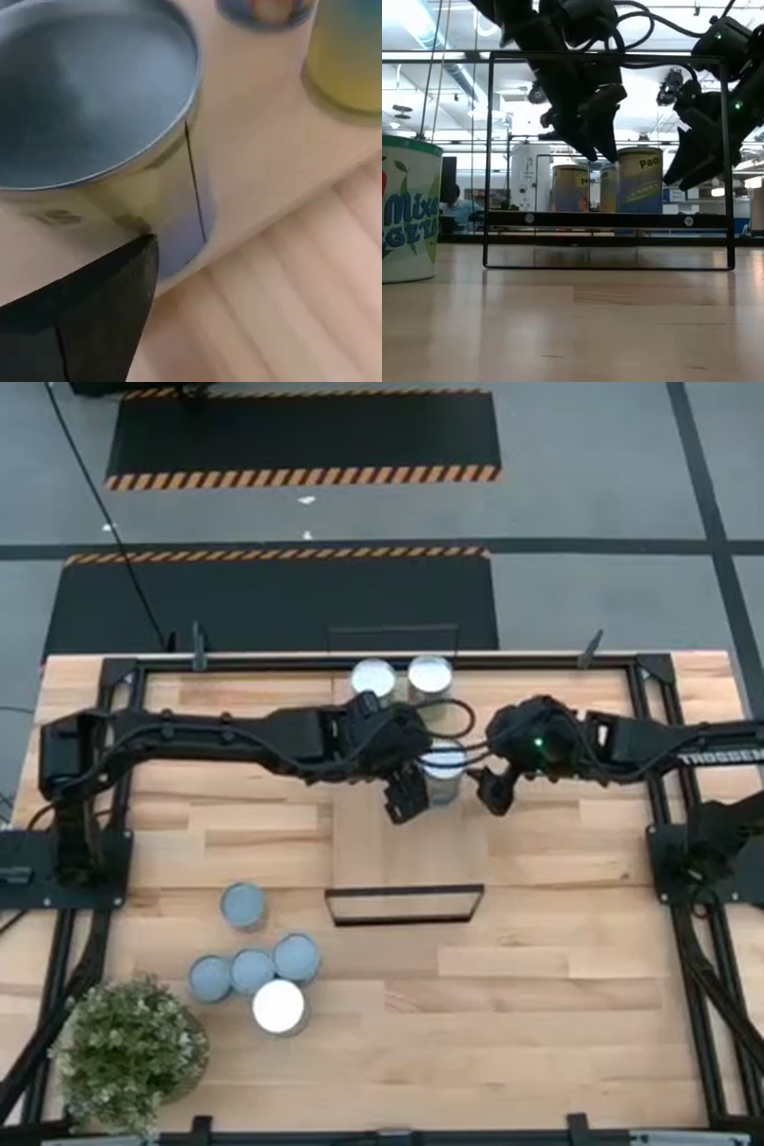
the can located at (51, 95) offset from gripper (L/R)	0.059 m to the left
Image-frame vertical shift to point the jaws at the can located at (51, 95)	up
